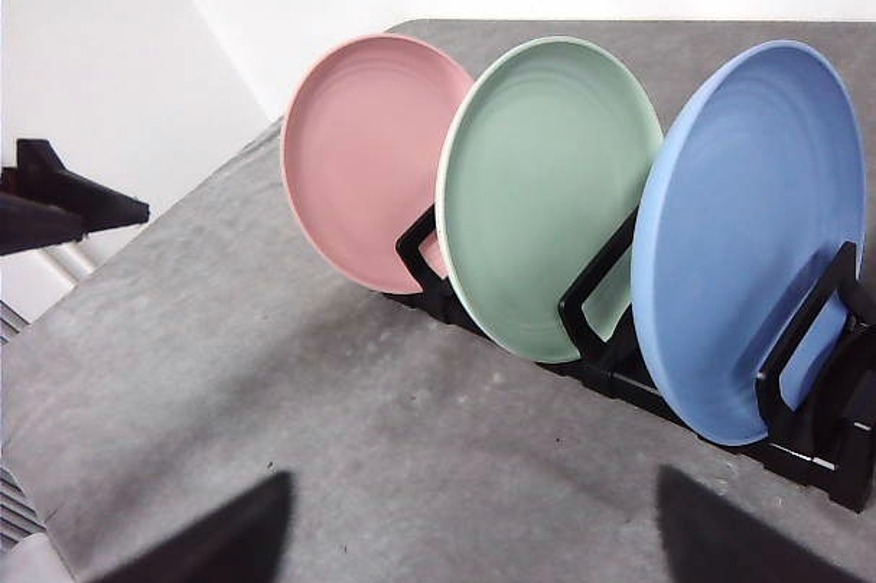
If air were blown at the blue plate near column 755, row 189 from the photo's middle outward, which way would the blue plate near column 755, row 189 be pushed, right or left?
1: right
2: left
1
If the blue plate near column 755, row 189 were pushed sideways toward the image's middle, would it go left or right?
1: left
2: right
1
